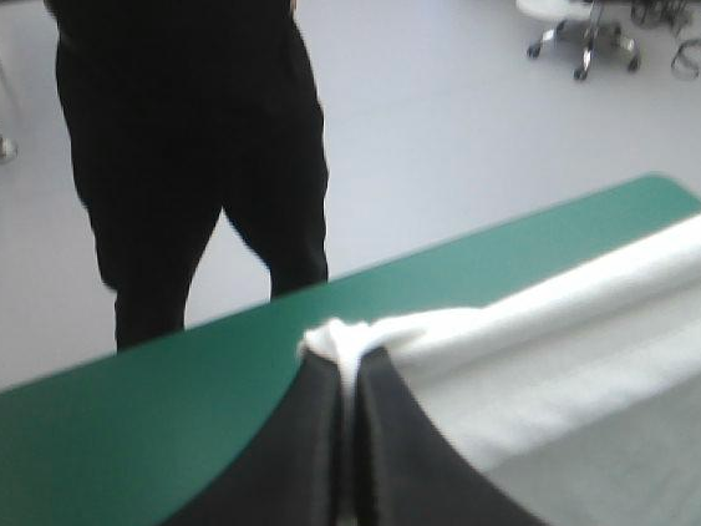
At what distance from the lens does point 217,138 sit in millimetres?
846

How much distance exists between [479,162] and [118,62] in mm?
1840

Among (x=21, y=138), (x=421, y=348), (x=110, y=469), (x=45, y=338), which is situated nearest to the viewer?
(x=421, y=348)

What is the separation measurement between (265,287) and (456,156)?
37.91 inches

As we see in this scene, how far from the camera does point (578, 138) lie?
2463mm

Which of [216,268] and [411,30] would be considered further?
[411,30]

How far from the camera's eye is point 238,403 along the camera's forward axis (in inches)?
26.75

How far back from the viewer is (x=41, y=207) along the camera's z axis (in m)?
2.322

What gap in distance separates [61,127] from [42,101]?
29.0cm

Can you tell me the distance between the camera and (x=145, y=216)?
3.057 feet

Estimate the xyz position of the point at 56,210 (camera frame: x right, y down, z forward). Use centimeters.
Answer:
(-110.3, -20.0, 231.4)

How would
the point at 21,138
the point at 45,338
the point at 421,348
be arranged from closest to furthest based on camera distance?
the point at 421,348, the point at 45,338, the point at 21,138

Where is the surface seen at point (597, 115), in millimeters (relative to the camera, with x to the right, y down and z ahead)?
(1040, -625, 2590)

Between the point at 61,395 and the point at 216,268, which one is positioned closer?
the point at 61,395

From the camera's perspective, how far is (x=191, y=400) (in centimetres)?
68.4

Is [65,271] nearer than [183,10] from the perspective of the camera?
No

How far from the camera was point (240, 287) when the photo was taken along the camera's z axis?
193.9cm

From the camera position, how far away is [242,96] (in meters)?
0.803

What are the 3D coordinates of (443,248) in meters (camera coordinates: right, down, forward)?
(0.129, -0.020, 0.851)

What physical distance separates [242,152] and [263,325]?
274 mm

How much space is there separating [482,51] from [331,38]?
79.1 centimetres

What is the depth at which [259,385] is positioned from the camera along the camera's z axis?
2.280 feet

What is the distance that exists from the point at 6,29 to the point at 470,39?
2624 millimetres
